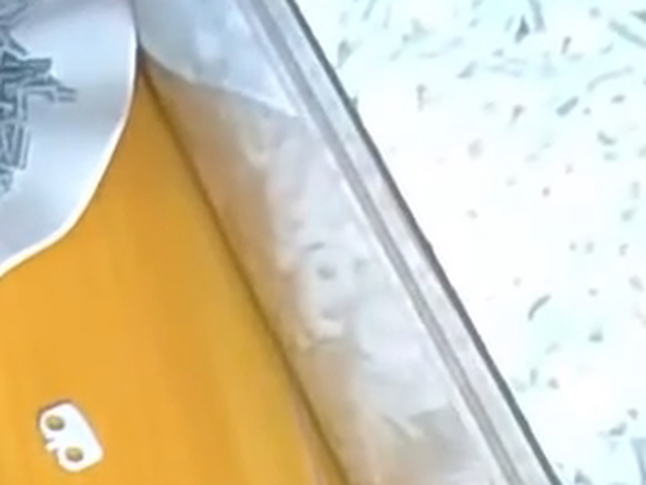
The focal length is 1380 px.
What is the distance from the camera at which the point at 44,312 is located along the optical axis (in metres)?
0.383

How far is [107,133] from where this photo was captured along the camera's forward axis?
0.383 meters

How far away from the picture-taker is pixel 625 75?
1.288ft

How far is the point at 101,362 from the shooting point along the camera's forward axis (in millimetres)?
380

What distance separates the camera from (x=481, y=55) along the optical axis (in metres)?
0.375

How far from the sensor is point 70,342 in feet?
1.246

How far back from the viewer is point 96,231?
397mm

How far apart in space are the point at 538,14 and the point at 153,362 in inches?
5.60

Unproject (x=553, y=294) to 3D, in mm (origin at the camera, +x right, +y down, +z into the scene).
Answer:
(58, 14, 368)

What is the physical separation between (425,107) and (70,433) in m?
0.125

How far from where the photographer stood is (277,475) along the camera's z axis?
378 millimetres

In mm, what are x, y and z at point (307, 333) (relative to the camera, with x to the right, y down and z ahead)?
(-4, 23, 350)

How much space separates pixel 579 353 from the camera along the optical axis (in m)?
0.366

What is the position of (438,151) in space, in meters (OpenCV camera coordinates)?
(0.028, -0.023, 0.357)

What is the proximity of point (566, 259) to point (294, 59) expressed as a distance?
0.134 meters
